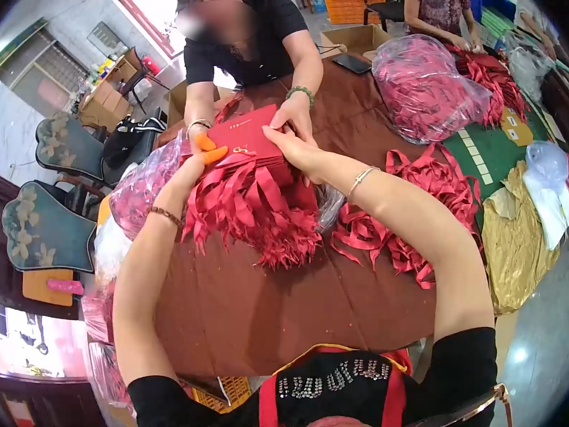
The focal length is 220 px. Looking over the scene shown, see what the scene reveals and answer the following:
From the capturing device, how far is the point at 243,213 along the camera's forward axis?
320 mm

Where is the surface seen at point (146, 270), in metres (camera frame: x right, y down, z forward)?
(-0.169, 0.071, 0.224)

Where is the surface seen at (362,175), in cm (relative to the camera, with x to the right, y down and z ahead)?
(9.1, -4.4, 24.3)

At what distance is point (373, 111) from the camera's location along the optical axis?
574mm

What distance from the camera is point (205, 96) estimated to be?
0.556m

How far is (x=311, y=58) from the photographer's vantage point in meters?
0.457

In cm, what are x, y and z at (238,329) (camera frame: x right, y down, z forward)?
(-11.1, 28.6, 47.5)

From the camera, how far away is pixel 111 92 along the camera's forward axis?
2.131 m

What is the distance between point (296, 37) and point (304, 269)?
62.0cm

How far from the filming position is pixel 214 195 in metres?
0.303

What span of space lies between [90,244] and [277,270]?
1216mm

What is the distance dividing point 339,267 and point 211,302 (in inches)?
13.36

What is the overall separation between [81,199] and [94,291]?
6.343ft

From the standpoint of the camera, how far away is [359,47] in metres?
1.116

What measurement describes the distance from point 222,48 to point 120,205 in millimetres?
602

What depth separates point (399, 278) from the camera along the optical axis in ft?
1.363

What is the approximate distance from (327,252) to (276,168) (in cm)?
26.2

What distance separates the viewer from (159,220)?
0.267 m
